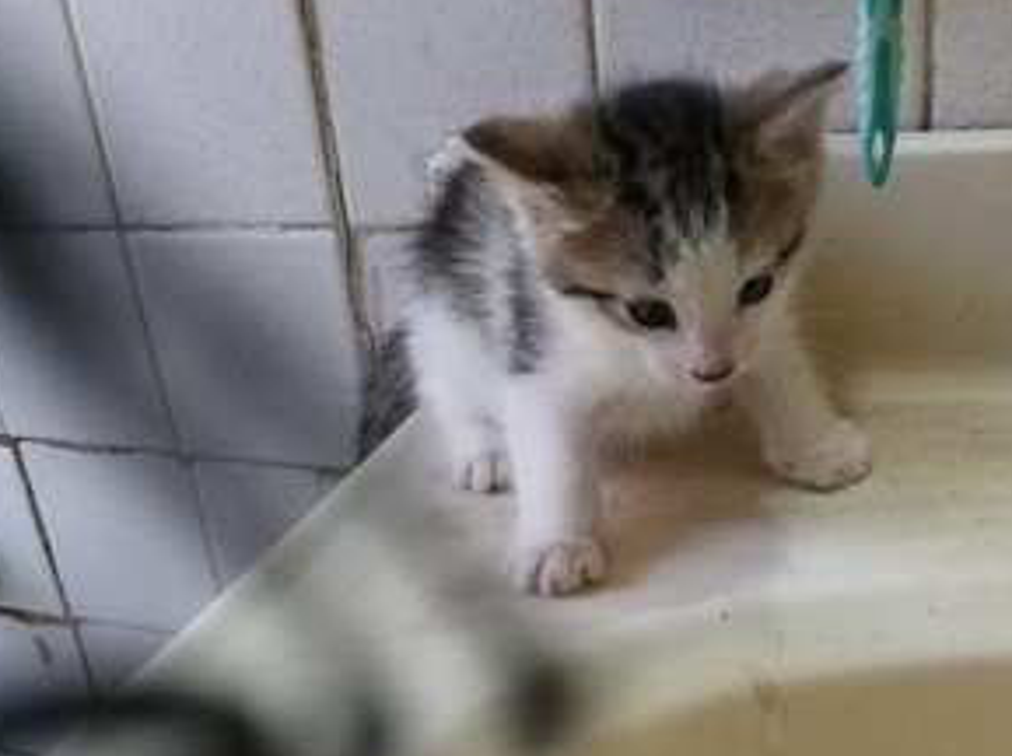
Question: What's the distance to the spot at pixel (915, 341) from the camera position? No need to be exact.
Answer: 0.48 m

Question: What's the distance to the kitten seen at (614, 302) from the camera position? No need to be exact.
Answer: 0.48 m

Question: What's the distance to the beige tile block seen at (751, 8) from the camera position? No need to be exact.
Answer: 0.48 m

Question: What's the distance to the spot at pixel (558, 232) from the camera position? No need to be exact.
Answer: 0.47 m

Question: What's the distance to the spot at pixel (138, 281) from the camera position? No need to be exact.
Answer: 0.62 m

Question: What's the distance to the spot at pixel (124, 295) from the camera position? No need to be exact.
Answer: 0.62 m

